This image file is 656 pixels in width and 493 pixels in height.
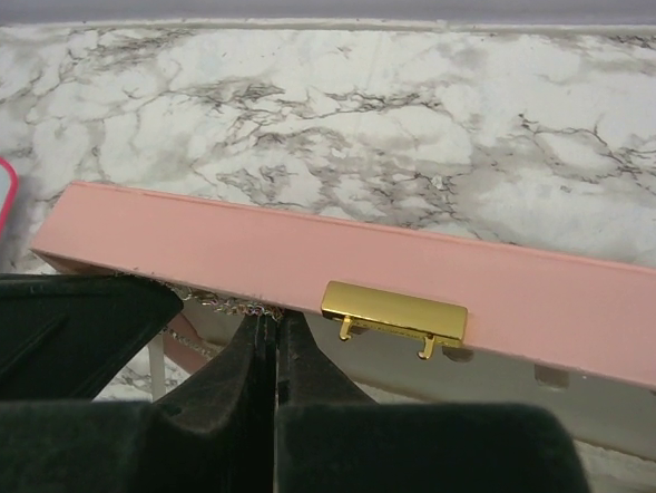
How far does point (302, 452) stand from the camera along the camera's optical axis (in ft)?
0.102

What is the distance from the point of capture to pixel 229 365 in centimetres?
9.5

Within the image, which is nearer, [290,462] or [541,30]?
[290,462]

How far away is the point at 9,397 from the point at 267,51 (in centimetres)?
41.4

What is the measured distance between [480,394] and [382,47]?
1.169 ft

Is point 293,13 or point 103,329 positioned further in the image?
point 293,13

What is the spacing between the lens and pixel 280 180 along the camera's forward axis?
41.9 cm

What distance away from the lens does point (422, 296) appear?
12.3 centimetres

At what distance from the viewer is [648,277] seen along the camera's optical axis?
11.8 cm

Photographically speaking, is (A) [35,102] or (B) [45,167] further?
(A) [35,102]

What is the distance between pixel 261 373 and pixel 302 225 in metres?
0.053

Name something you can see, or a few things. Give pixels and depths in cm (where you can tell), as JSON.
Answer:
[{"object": "gold clasp", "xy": [393, 309], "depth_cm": 12.1}, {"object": "fine silver chain", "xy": [218, 303]}]

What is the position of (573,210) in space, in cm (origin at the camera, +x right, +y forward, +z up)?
(17.4, 35.5, 2.6)

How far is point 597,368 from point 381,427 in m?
0.098

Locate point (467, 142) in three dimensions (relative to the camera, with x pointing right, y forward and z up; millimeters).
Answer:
(110, 391, 82)

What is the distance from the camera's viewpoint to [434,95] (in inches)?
16.25

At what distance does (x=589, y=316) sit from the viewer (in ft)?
0.380

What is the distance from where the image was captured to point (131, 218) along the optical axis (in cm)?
14.6
